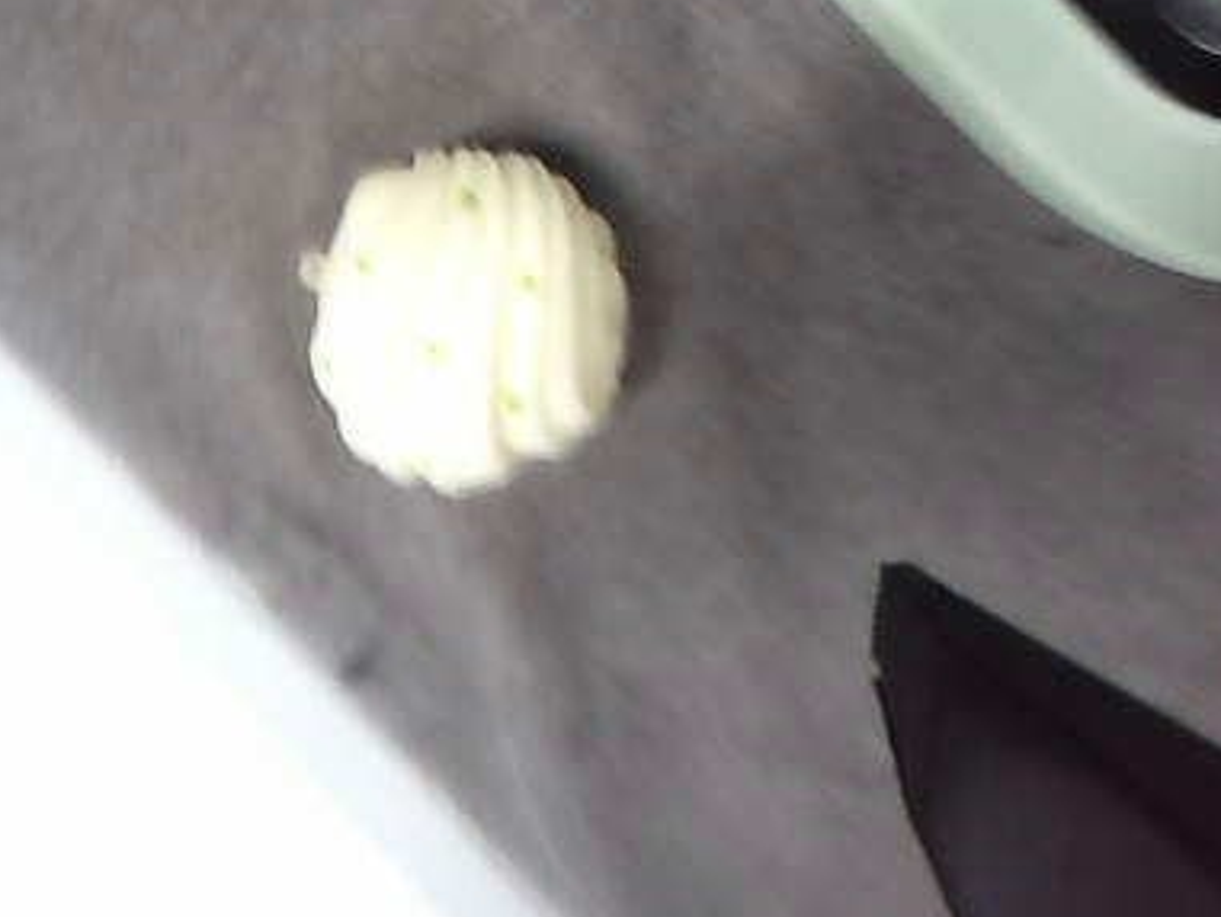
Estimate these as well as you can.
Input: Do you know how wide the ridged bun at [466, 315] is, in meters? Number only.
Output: 0.054
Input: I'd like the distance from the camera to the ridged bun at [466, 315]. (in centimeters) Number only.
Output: 23.5
